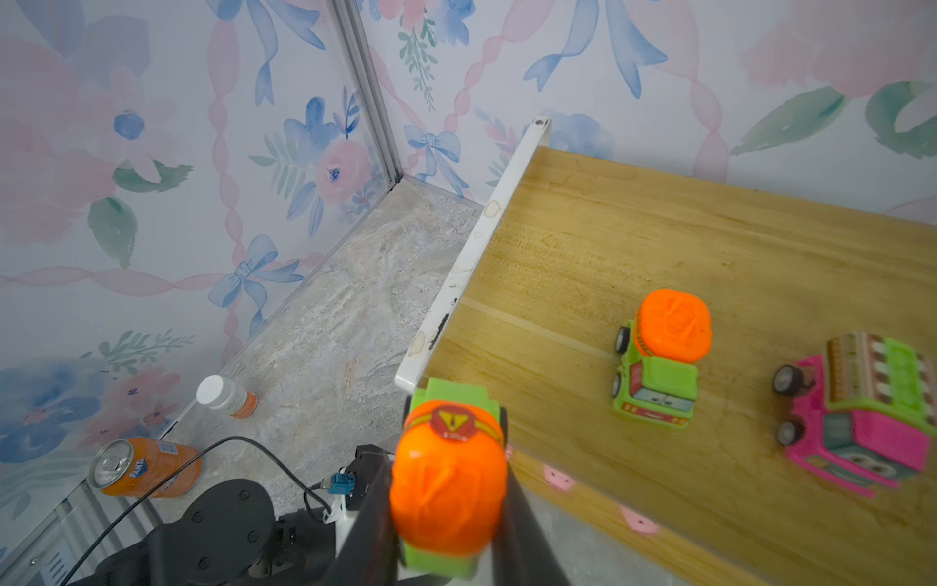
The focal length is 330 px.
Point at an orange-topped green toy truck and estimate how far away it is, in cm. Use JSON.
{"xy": [665, 338], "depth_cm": 13.4}
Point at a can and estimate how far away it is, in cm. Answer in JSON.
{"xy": [132, 462], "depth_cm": 40.6}
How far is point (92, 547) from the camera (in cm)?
43.4
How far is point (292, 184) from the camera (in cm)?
61.5
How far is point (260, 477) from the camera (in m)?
0.485
